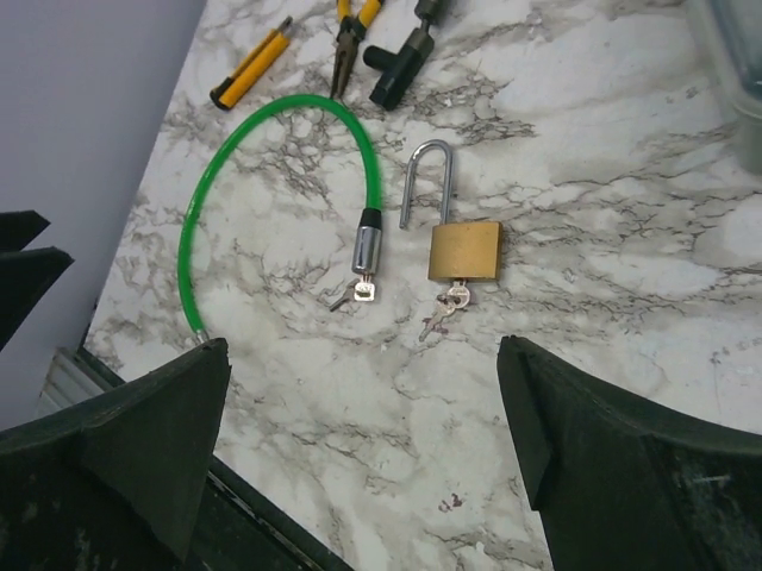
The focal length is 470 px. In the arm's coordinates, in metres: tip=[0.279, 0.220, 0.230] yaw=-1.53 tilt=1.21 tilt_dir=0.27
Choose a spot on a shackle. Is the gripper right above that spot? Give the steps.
Shackle: at (435, 143)
Going straight down, the gripper lands at: (539, 386)
Offset right in the image ≈ -0.063 m
Offset up in the image ≈ 0.210 m
Image right, in the arm's axes = (cos(yaw), sin(yaw)) = (cos(-1.53), sin(-1.53)) = (0.041, -0.999)
Image up, in the arm's axes = (-sin(yaw), cos(yaw)) = (0.999, 0.041)
Move = offset right × image right + offset up × image up = -0.063 × (0.041, -0.999) + 0.210 × (0.999, 0.041) = (0.207, 0.072) m
Target = tip + move = (0.279, 0.220) + (0.207, 0.072) = (0.486, 0.292) m
Distance to move = √(0.207² + 0.072²) = 0.219 m
Lined up (within 0.02 m)? 0.219 ≥ 0.02, so no
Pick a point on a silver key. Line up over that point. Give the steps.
Silver key: at (445, 308)
Going straight down, the gripper lands at: (539, 386)
Offset right in the image ≈ -0.067 m
Offset up in the image ≈ 0.066 m
Image right, in the arm's axes = (cos(yaw), sin(yaw)) = (cos(-1.53), sin(-1.53)) = (0.041, -0.999)
Image up, in the arm's axes = (-sin(yaw), cos(yaw)) = (0.999, 0.041)
Move = offset right × image right + offset up × image up = -0.067 × (0.041, -0.999) + 0.066 × (0.999, 0.041) = (0.063, 0.070) m
Target = tip + move = (0.279, 0.220) + (0.063, 0.070) = (0.342, 0.290) m
Distance to move = √(0.063² + 0.070²) = 0.094 m
Lined up to begin with (within 0.02 m)? 0.094 ≥ 0.02, so no
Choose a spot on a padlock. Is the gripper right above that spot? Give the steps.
Padlock: at (467, 249)
Going straight down, the gripper lands at: (539, 386)
Offset right in the image ≈ -0.040 m
Offset up in the image ≈ 0.106 m
Image right, in the arm's axes = (cos(yaw), sin(yaw)) = (cos(-1.53), sin(-1.53)) = (0.041, -0.999)
Image up, in the arm's axes = (-sin(yaw), cos(yaw)) = (0.999, 0.041)
Move = offset right × image right + offset up × image up = -0.040 × (0.041, -0.999) + 0.106 × (0.999, 0.041) = (0.104, 0.044) m
Target = tip + move = (0.279, 0.220) + (0.104, 0.044) = (0.383, 0.264) m
Distance to move = √(0.104² + 0.044²) = 0.113 m
Lined up (within 0.02 m)? 0.113 ≥ 0.02, so no
